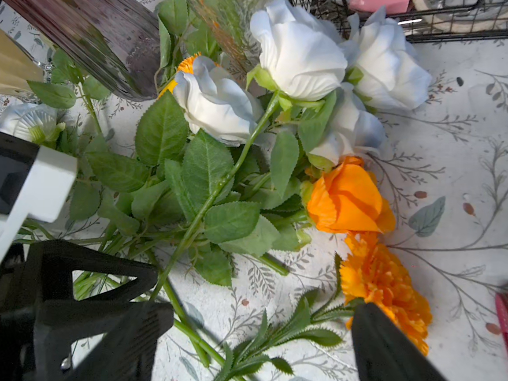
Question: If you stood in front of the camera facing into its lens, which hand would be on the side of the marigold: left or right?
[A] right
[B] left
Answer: [B]

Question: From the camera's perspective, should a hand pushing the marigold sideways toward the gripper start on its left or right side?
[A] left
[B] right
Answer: [B]

